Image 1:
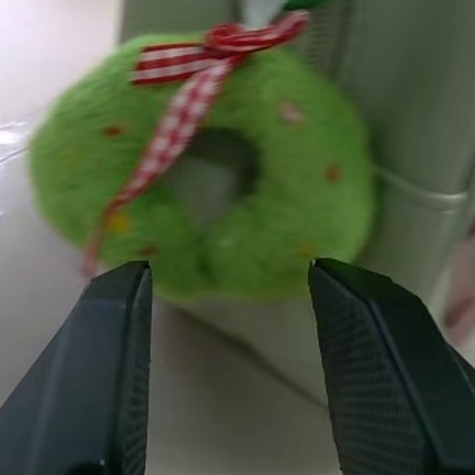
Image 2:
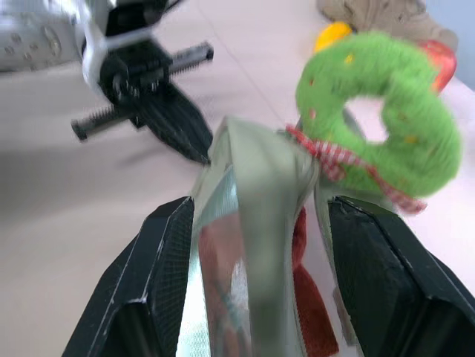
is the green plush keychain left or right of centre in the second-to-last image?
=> left
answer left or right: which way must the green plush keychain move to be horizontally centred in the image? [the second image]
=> left
